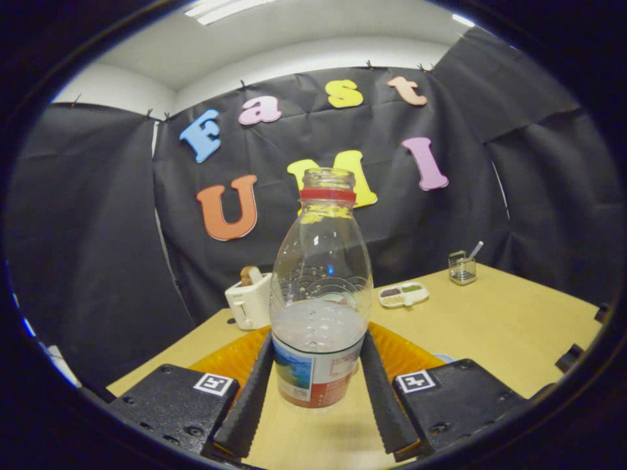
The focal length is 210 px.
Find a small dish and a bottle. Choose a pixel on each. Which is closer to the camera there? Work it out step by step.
Small dish: pixel (402, 294), depth: about 62.2 cm
Bottle: pixel (321, 278), depth: about 10.0 cm
Compare the depths: 10.0 < 62.2
Closer to the camera: bottle
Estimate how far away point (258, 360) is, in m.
0.09
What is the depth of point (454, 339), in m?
0.33
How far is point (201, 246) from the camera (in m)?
0.94
